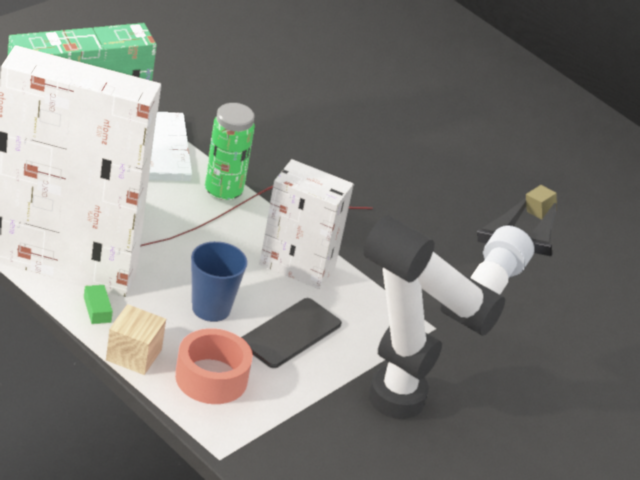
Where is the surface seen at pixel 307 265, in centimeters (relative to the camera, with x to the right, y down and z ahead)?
(-1.8, 3.7, 275.5)

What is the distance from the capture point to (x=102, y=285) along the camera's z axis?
2.667m

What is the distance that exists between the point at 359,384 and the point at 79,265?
0.434m

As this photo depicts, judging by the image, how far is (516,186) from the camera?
305.0 cm

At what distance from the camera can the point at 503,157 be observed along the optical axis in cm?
310.6

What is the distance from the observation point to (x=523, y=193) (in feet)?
9.967

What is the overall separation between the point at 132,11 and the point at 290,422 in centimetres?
100.6

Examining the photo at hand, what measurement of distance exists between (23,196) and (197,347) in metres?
0.323

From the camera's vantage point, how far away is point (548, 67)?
3.341m

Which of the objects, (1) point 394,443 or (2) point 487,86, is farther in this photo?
(2) point 487,86

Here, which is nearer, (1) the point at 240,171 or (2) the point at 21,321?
(1) the point at 240,171

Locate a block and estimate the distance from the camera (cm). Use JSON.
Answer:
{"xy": [135, 339], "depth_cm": 254.1}

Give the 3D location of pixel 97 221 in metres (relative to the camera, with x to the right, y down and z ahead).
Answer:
(-0.310, -0.026, 2.616)

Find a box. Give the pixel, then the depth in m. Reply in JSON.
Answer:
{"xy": [305, 223], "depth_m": 2.713}

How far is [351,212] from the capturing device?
2.927 metres

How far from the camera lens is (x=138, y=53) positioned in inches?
103.99

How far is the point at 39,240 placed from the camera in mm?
2660

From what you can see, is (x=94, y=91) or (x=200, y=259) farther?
(x=200, y=259)

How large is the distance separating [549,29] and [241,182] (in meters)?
0.738
